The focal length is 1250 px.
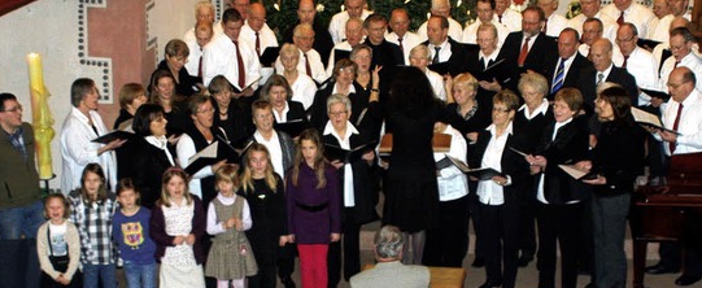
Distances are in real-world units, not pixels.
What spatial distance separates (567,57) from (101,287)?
4.11m

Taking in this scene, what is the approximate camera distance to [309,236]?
27.0 ft

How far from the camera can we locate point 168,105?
8.87 metres

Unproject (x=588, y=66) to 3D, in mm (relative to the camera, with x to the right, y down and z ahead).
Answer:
(1857, -604, 9718)

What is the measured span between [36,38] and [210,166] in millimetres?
2400

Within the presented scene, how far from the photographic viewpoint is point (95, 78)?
1002 cm

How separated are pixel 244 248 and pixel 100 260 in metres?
0.91

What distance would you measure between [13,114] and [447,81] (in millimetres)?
3416

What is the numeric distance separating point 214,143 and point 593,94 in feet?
10.3

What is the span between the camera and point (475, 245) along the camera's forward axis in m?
9.22

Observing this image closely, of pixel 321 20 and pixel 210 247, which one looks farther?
pixel 321 20

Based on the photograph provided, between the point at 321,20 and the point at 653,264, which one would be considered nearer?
the point at 653,264

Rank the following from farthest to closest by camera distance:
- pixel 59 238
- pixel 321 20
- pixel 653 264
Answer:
pixel 321 20, pixel 653 264, pixel 59 238

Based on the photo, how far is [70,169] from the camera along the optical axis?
8.55m

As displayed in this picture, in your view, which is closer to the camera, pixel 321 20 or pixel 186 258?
pixel 186 258

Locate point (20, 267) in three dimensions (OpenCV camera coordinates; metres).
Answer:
(-2.12, 0.80, 8.01)

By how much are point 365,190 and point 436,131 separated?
0.68 metres

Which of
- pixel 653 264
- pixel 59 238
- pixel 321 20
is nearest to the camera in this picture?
pixel 59 238

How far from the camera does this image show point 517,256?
8.69 m

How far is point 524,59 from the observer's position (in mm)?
10603

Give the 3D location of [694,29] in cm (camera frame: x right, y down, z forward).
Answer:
(282, -94, 1020)

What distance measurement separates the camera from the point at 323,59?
11616 millimetres

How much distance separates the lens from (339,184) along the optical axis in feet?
27.7
